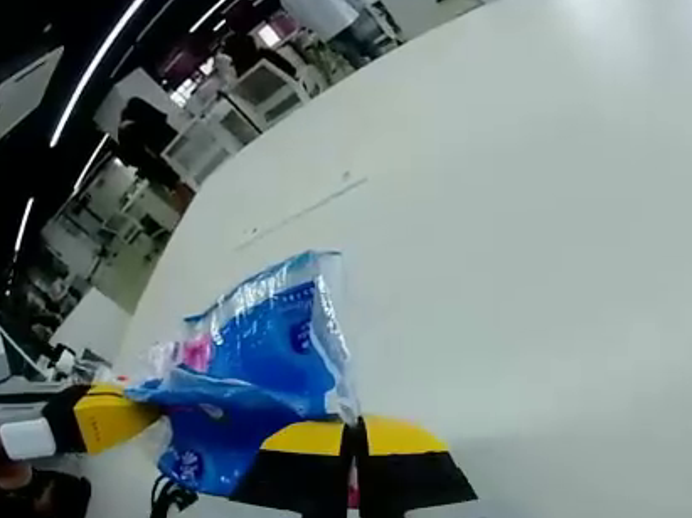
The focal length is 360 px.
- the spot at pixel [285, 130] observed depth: 95 centimetres.
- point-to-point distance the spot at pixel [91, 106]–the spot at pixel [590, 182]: 646 centimetres.
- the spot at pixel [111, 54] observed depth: 376 centimetres.
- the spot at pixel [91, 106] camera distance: 433 centimetres.
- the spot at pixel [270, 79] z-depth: 233 centimetres.
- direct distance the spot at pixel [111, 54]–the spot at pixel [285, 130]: 509 centimetres.
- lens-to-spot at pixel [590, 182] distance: 26 centimetres.
